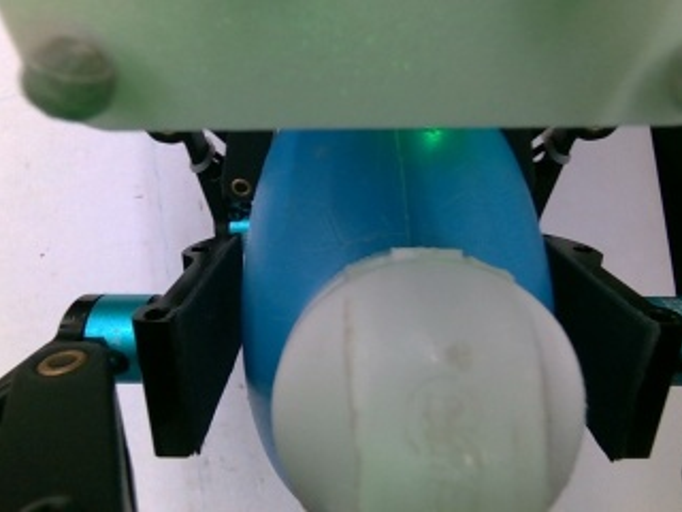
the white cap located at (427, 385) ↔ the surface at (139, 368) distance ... 5.2cm
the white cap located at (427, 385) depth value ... 5.0cm
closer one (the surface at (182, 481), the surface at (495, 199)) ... The surface at (495, 199)
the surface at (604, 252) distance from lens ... 27.5cm
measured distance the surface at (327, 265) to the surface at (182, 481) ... 26.6cm
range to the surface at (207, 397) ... 8.6cm
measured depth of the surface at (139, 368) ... 7.9cm
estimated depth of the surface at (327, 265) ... 7.4cm
